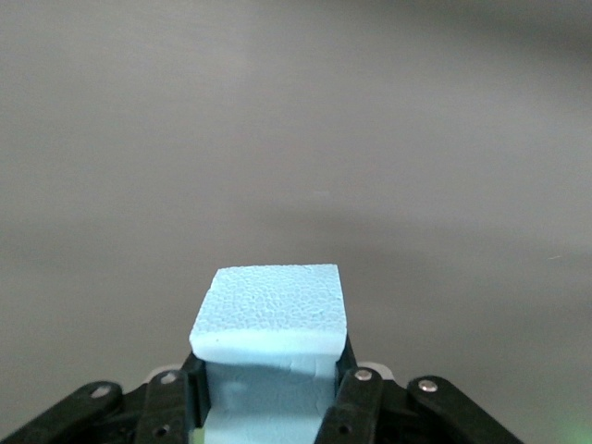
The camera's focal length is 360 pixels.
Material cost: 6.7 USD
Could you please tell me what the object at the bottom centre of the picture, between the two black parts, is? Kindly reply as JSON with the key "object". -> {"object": "light blue foam-like block"}
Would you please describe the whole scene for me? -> A pale blue, foam-like block sits between the black jaws of a gripper at the bottom of the view. Behind it is a plain, smooth grey surface with soft shadows. Nothing else stands out in the scene, apart from a faint greenish tint near the lower right corner.
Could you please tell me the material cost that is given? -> 6.7 USD
how far between the blue block at (271, 302) and pixel (336, 119) -> approximately 0.392 m
What's farther from the viewpoint: pixel (6, 308) or the blue block at (271, 302)? -> pixel (6, 308)
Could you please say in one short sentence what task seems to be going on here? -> The gripper seems to be holding or picking up an object.
